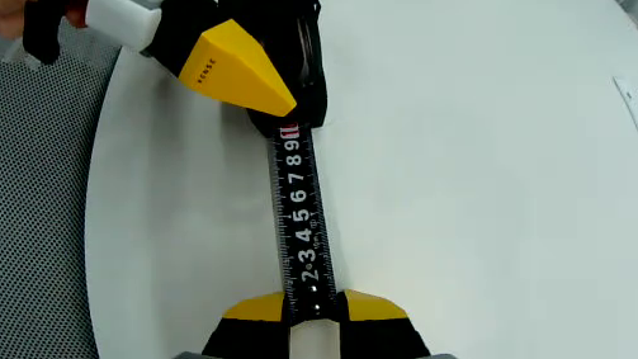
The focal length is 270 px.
How much jaw opening does the black plastic tape measure located at (308, 280) require? Measure in cm. Reply in plain English.
Answer:
Something like 2.2 cm.
